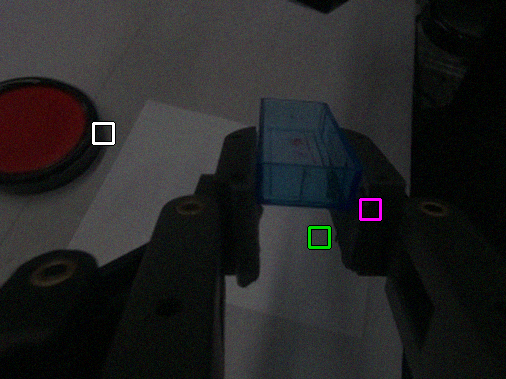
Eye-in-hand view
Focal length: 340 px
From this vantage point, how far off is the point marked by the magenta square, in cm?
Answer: 8.6 centimeters
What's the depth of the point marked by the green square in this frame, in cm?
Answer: 18.5 centimeters
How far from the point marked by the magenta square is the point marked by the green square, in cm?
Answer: 10.2 centimeters
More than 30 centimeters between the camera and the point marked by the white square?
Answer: No
